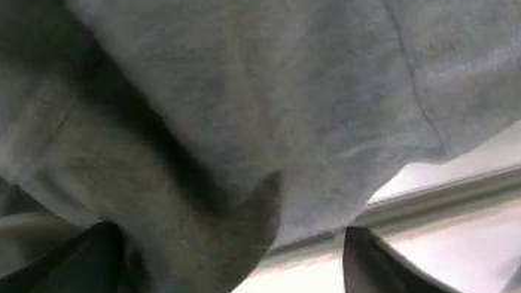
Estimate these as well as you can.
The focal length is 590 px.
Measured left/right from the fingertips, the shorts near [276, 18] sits 1.2 centimetres right.
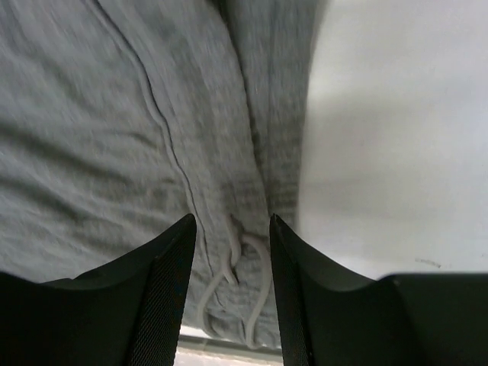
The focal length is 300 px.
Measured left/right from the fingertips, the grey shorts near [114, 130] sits 7.1 centimetres left.
